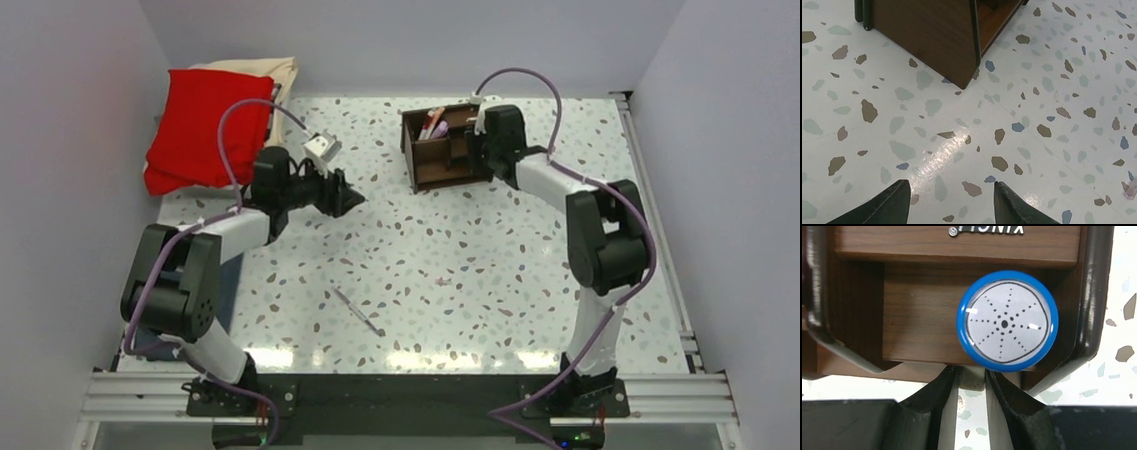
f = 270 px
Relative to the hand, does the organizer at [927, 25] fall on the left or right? left
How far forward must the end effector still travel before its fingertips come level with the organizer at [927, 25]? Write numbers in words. sixteen centimetres
